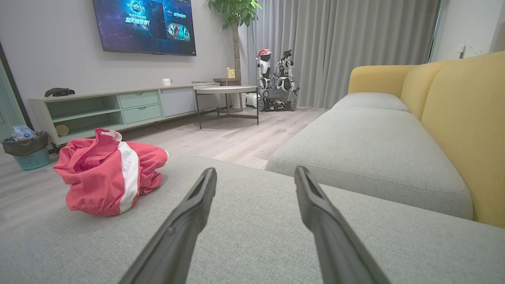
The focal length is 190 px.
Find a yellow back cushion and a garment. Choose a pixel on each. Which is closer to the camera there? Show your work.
Yellow back cushion: pixel (463, 114), depth ≈ 62.7 cm
Garment: pixel (105, 166), depth ≈ 33.9 cm
Compare the depths: 33.9 < 62.7
Closer to the camera: garment
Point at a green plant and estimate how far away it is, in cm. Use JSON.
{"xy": [237, 10], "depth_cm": 297.8}
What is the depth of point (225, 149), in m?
1.687
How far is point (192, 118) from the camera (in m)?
2.969
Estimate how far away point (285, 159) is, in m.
0.647
